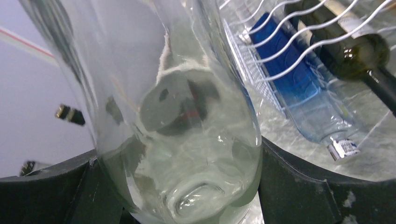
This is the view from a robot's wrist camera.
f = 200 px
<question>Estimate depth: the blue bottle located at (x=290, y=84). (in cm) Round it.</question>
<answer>About 32 centimeters.</answer>
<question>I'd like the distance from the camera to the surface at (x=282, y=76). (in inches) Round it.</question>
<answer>About 12 inches.</answer>
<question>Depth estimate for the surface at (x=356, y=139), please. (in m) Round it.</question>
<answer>About 0.29 meters.</answer>
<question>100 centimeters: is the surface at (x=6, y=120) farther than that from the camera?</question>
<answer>No.</answer>
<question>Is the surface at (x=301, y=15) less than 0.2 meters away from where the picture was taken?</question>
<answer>No.</answer>
